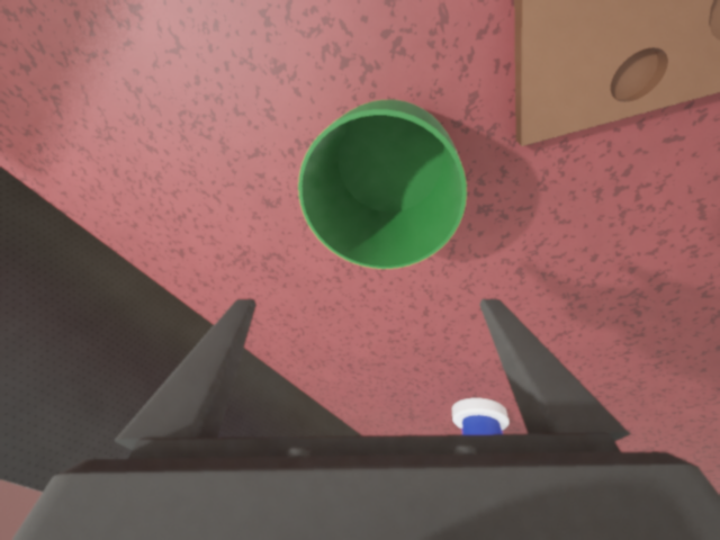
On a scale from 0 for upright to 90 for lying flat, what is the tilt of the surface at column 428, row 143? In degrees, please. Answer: 90
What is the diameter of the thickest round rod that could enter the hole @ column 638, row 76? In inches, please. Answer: 1.1
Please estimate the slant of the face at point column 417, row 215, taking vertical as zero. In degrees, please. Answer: 9
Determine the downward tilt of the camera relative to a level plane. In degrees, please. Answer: 49
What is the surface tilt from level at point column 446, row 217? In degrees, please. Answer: 88
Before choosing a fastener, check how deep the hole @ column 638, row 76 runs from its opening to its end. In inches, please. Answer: 0.4
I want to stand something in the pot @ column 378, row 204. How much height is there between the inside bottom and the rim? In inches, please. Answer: 3.0
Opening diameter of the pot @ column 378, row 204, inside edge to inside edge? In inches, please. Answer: 4.1
